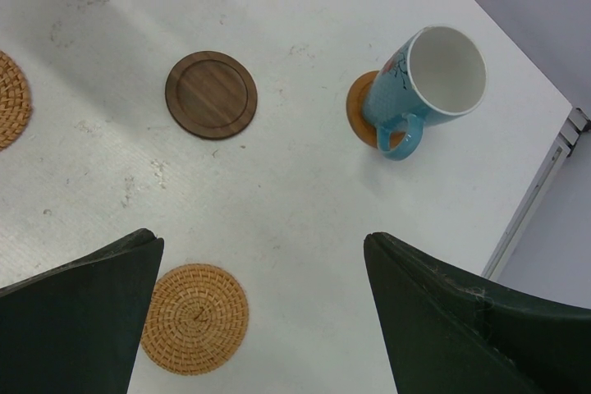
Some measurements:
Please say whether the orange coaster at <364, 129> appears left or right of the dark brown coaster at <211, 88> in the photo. right
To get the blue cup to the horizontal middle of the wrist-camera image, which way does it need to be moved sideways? left
